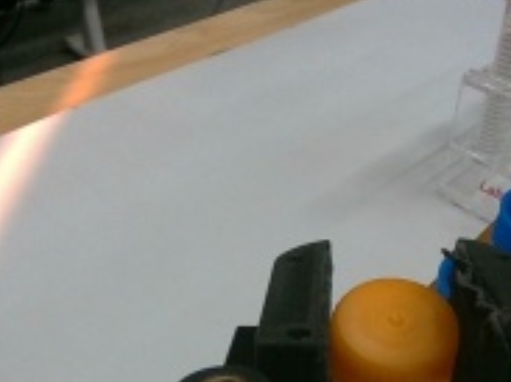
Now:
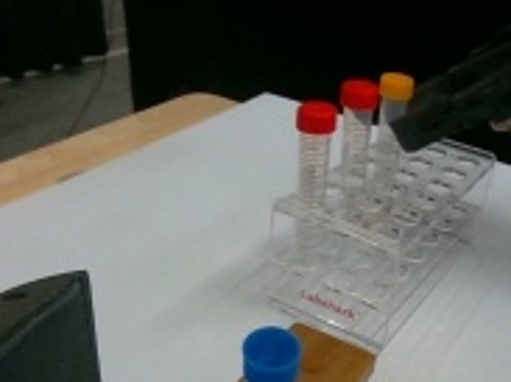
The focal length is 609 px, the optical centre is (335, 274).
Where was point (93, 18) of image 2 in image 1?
out of view
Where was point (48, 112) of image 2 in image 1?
[182, 8]
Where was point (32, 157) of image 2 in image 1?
[182, 31]
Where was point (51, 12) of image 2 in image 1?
out of view
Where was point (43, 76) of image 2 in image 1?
out of view
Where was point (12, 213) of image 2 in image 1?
[167, 83]
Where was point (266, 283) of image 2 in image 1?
[435, 173]
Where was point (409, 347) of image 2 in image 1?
out of view
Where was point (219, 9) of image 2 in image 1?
out of view
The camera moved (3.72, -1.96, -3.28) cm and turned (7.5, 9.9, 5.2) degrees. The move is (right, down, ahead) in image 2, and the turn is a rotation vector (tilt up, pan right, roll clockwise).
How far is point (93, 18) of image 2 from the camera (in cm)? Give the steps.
Same point in image 1: out of view, so can't triangulate
Estimated depth ≈ 246.5 cm
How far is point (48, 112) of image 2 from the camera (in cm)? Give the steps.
Same point in image 1: (182, 8)
Lens distortion: small
With the camera's turn undone = (182, 8) rotated by (-7.5, -9.9, -5.2) degrees = (53, 105)
Parallax in y = 105 - 112 = -7 px, too small to triangulate
Estimated depth ≈ 211.3 cm
